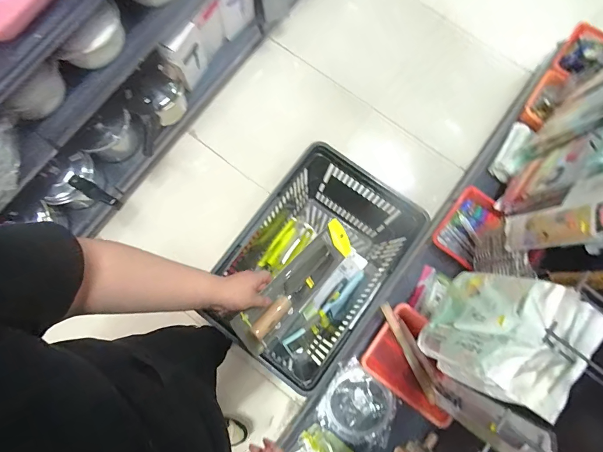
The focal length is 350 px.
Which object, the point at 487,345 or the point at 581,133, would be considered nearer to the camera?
the point at 487,345

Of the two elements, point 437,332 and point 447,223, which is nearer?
point 437,332

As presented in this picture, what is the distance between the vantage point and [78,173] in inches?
44.24

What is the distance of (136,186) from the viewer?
4.640 feet

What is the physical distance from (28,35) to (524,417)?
1.23 meters

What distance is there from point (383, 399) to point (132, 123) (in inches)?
50.16

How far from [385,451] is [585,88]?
1.34 m

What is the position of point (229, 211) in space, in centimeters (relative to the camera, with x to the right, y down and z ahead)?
(-33.2, -6.6, 158.8)

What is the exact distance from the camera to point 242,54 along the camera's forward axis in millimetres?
1432

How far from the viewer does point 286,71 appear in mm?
1683

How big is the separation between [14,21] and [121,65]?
12.02 inches

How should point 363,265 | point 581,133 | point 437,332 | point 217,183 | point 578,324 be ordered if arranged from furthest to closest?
point 217,183 > point 581,133 > point 363,265 > point 437,332 > point 578,324

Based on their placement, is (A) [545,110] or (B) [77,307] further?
(A) [545,110]

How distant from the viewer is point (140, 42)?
101.3 cm

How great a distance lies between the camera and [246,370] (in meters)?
1.38

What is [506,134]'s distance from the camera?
1369mm

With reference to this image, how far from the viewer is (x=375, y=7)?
4.988ft

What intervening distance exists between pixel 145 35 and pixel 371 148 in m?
1.07

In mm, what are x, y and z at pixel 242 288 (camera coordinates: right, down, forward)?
(-104, 108, 600)

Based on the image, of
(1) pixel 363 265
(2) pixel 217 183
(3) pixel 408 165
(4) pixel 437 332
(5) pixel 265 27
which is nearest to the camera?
(4) pixel 437 332

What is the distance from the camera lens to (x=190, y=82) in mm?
1308

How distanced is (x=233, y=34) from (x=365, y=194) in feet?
3.13

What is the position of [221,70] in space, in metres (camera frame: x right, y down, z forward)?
(-0.337, -0.648, 1.437)
